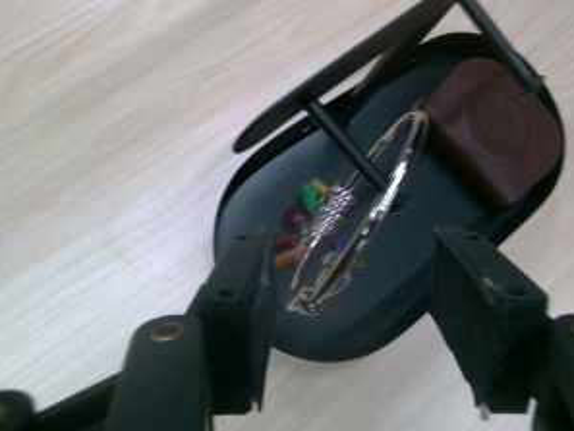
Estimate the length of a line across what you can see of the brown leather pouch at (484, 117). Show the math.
Physical size ≈ 10.5 cm
Endpoints: (446, 75), (539, 179)
Size in the image = sqrt((539 - 446)^2 + (179 - 75)^2) = 140 px
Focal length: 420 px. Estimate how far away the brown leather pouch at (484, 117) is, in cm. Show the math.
Depth = focal length * physical size / size in the image = 420 * 10.5 / 140 = 31.5 cm
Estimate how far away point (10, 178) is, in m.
0.260
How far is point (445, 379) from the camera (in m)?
0.303
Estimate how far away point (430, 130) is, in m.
0.315
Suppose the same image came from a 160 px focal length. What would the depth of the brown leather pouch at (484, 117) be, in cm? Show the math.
Depth = focal length * physical size / size in the image = 160 * 10.5 / 140 = 12.0 cm
